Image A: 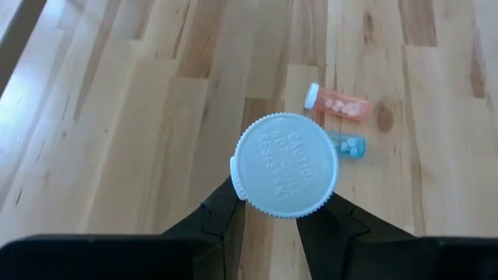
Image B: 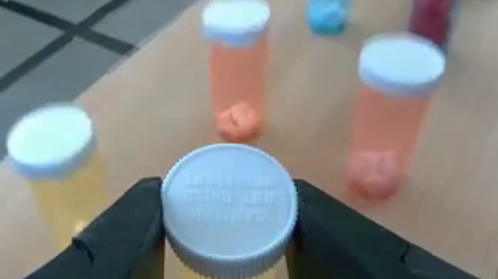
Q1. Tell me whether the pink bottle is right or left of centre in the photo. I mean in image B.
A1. Right

